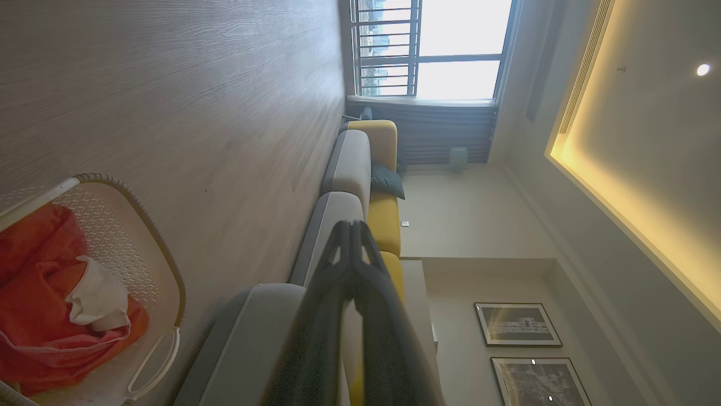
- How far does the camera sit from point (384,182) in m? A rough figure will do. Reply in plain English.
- 2.9m from the camera.
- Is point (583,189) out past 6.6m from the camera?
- no
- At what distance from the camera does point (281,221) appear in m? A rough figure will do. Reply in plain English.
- The depth is 1.4m.
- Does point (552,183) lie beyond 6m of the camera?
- no
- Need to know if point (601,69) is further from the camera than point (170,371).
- yes
